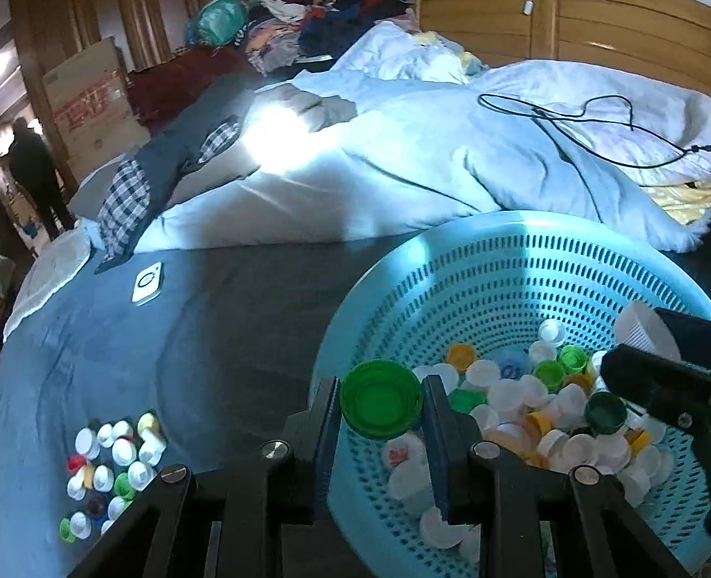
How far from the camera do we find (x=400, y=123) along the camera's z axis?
1.927 feet

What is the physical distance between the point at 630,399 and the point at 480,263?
10.15 inches

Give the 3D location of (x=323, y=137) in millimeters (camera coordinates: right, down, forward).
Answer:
(-69, -314, 654)

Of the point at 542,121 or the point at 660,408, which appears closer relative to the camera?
the point at 660,408

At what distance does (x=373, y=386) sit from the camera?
0.376 ft

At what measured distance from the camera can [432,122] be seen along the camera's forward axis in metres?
0.56

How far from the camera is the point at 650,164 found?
0.38 m

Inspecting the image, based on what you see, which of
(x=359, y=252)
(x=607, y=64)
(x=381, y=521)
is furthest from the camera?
(x=607, y=64)

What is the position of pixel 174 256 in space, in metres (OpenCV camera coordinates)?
(-0.361, -0.067, 0.606)

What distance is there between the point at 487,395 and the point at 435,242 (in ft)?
0.48

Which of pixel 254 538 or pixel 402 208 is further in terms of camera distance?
pixel 402 208

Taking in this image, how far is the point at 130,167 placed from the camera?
627 mm

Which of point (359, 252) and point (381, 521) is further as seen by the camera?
point (359, 252)

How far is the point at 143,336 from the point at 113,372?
7.8cm

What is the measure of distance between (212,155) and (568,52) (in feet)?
3.84

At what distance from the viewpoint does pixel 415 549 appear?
152 millimetres

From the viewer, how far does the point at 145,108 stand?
1.14 meters

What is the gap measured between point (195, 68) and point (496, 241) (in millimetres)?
1596

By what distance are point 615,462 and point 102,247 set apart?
1071mm

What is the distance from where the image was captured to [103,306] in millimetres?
543

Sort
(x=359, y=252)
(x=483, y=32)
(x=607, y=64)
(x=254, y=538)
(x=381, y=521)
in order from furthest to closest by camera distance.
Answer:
(x=483, y=32) → (x=607, y=64) → (x=359, y=252) → (x=381, y=521) → (x=254, y=538)

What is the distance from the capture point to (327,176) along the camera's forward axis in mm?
582

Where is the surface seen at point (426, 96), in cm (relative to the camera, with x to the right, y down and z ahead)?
(14.3, -40.7, 62.1)
